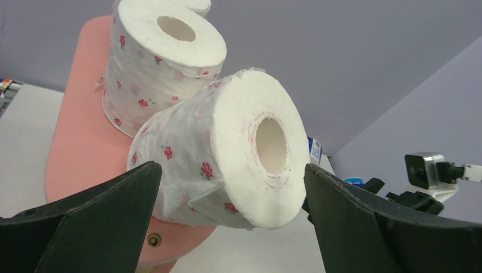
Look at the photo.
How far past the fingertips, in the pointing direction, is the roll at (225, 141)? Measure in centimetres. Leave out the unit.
0.7
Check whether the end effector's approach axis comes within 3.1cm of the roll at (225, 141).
yes
